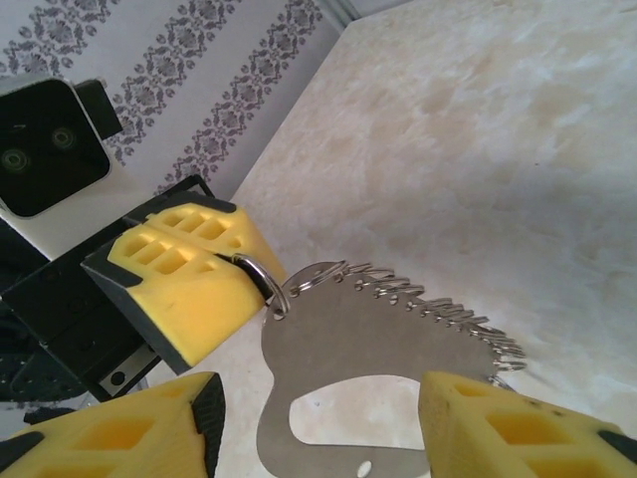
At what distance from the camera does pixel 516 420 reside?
7.1cm

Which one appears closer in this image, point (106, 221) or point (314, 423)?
point (106, 221)

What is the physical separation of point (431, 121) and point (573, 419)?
396 millimetres

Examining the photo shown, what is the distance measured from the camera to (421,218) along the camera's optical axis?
0.36 meters

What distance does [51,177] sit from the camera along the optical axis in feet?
0.49

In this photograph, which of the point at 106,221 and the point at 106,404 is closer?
the point at 106,404

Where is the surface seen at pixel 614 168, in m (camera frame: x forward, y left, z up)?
(0.262, -0.200, 0.050)

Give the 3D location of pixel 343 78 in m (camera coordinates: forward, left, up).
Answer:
(0.630, -0.041, 0.266)

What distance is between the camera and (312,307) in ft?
0.42

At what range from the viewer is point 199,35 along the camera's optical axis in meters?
0.66

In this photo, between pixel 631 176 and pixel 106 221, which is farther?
pixel 631 176

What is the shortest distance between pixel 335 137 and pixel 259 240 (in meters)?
0.44

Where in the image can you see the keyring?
(279, 302)

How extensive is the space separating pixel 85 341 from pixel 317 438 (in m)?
0.22

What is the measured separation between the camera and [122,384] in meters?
0.17

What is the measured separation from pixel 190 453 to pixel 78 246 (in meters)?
0.12

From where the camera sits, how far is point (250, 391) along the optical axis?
405 millimetres

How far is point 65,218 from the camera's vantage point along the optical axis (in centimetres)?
15.8
